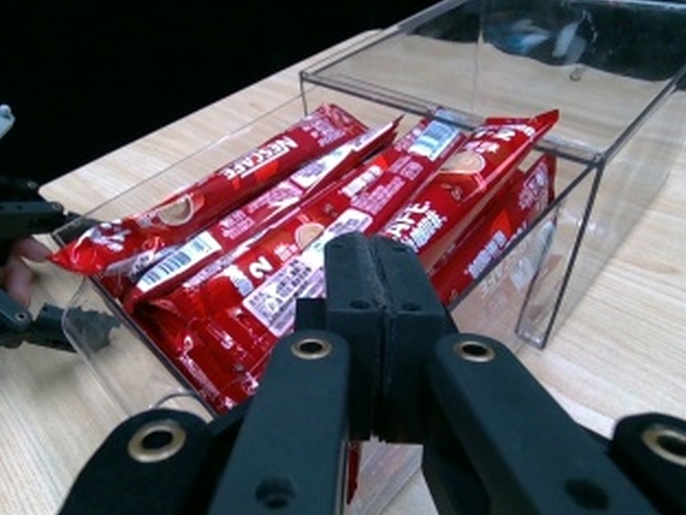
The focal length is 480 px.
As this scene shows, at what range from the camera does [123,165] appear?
1.384 ft

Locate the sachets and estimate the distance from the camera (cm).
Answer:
(301,215), 17.1 cm

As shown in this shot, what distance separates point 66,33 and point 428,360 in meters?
1.013

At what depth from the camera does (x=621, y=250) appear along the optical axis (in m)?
0.291

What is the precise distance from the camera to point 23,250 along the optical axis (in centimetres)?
27.7

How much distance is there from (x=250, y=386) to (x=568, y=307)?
181 millimetres

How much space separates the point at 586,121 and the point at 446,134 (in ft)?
0.667

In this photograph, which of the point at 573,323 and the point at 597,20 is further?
the point at 597,20

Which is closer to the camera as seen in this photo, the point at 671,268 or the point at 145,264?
the point at 145,264

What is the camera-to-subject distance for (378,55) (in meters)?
0.287

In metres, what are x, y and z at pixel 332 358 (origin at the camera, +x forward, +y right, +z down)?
(0.071, -0.002, 0.015)

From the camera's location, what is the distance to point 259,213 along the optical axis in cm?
19.2

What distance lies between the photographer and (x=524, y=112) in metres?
0.380

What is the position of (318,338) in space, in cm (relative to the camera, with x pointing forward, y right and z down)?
(7.6, -0.4, 1.3)

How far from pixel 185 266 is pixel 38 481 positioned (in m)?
0.140

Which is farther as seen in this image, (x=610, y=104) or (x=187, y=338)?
(x=610, y=104)

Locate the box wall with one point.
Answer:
(627, 161)

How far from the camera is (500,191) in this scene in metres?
0.176

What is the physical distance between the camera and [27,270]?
11.20 inches
